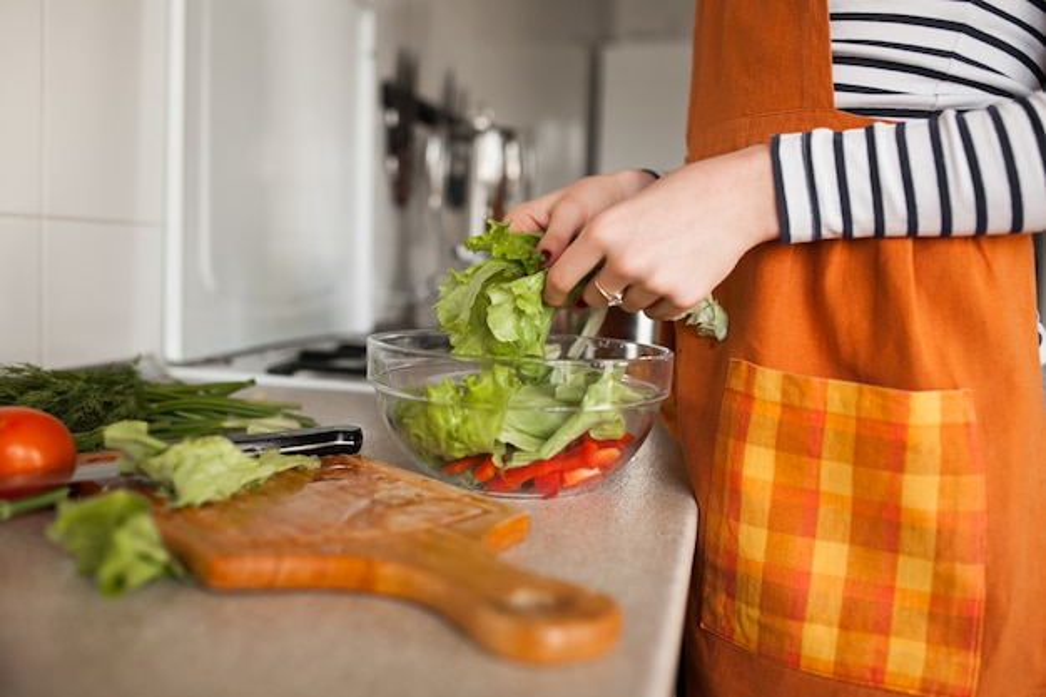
The glass bowl lies at roughly 0.946 metres from the camera.
Tip to tip, the glass bowl measures about 0.197 metres.
